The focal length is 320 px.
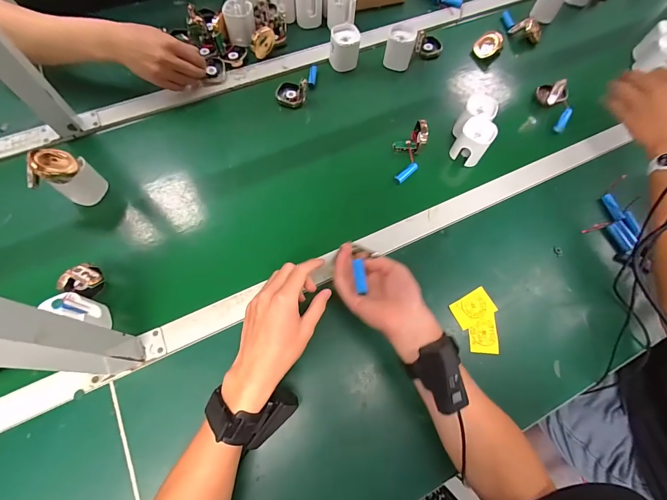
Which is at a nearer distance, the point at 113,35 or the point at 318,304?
the point at 318,304

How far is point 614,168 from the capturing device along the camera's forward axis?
1.930ft

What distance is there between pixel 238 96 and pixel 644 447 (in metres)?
0.958

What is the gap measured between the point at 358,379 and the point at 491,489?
202mm

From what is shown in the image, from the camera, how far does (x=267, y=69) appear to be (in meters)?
0.679

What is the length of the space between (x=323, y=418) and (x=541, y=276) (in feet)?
1.342

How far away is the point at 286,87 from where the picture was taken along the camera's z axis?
2.160ft

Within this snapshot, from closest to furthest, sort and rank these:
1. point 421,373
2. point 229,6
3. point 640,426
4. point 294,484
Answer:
point 421,373 → point 294,484 → point 640,426 → point 229,6

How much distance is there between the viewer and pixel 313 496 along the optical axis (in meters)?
0.425

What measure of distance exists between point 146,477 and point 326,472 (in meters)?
0.227

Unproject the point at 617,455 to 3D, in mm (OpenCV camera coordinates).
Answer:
(490, 355, 559)

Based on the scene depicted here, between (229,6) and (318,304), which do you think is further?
(229,6)

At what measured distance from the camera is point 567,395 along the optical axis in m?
0.453

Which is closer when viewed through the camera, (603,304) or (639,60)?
(603,304)

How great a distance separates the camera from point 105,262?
0.503 meters

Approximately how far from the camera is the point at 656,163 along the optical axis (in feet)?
1.574

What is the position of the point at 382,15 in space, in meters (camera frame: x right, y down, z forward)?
(0.119, -0.576, 0.795)

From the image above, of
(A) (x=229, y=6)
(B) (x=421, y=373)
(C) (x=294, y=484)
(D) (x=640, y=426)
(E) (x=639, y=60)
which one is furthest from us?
(E) (x=639, y=60)

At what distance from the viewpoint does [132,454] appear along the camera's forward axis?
40.6 centimetres

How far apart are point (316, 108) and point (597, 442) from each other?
81.1 centimetres

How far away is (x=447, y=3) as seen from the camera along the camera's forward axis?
79.5 cm

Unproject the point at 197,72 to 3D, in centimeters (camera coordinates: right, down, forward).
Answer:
(-26.1, -34.0, 61.8)

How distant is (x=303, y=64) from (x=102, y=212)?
19.19 inches
